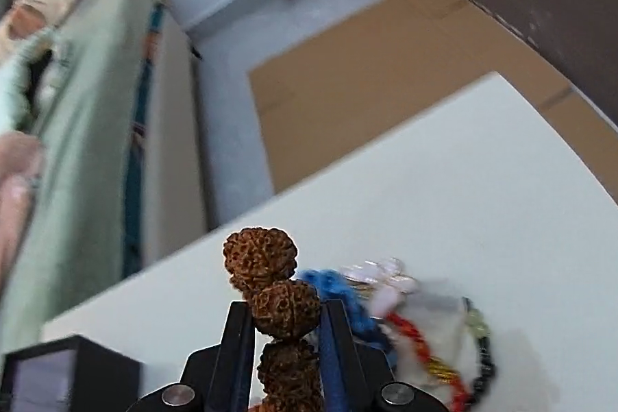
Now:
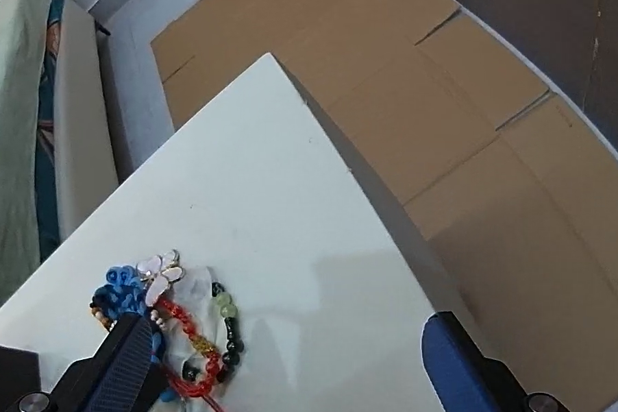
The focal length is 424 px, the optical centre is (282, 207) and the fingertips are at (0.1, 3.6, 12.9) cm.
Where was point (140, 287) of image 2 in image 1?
[355, 296]
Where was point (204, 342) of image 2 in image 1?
[442, 366]
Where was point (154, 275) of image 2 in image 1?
[379, 284]
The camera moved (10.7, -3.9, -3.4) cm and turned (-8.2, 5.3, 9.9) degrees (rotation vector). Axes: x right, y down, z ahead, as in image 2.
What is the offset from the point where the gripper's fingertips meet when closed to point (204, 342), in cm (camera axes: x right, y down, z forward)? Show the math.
In image 1: (442, 366)
Lens distortion: too large to triangulate
Depth by eye ≈ 21.8 cm
Right of the camera ≈ -4.2 cm
Down from the camera ≈ 7.2 cm
From the fingertips = (right, down, depth) - fingertips = (-4.2, 7.2, 21.8) - (0.1, 3.6, 12.9) = (-4.3, 3.6, 8.9) cm
Between the fingers? no
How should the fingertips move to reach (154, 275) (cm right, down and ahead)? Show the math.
In image 1: (379, 284)
Lens distortion: small
Without the rotation = (379, 284) rotated by (8.2, -5.3, -9.9) degrees = (344, 208)
Shift in x = 344 - 154 = 190 px
Pixels from centre = 344 - 282 = 62 px
Depth = (focal length · move right - pixels from centre · move ahead) / shift = (424 · 10.7 - 62 · (-3.4)) / 190 = (4536.8 - (-210.8)) / 190 = 4747.6 / 190 = 25.0 cm
Right of the camera ≈ -7.9 cm
Down from the camera ≈ 4.2 cm
From the fingertips = (right, down, depth) - fingertips = (-7.9, 4.2, 25.0) - (0.1, 3.6, 12.9) = (-8.0, 0.6, 12.1) cm
Between the fingers? no
